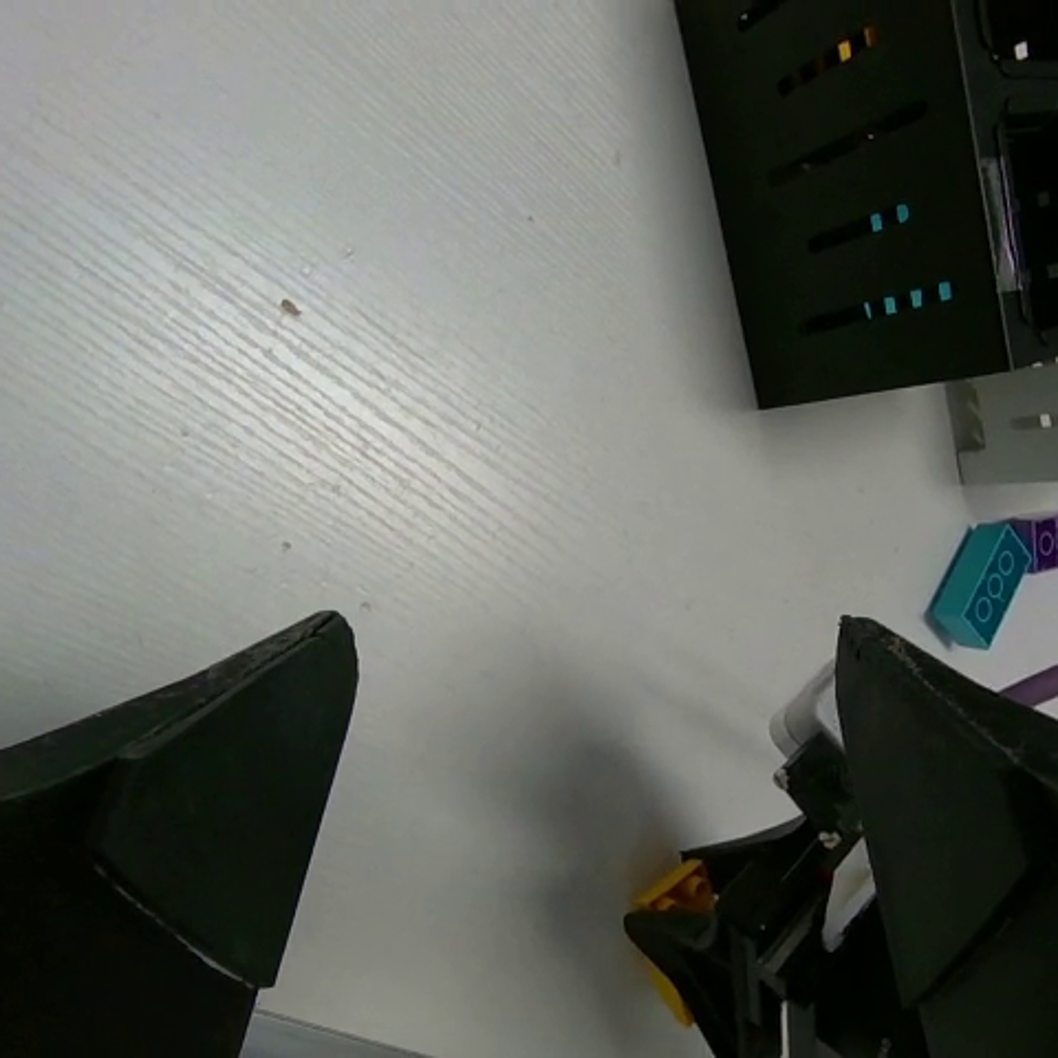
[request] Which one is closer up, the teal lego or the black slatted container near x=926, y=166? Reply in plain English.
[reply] The black slatted container sits closer.
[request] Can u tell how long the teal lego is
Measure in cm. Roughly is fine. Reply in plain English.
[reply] Approximately 7 centimeters.
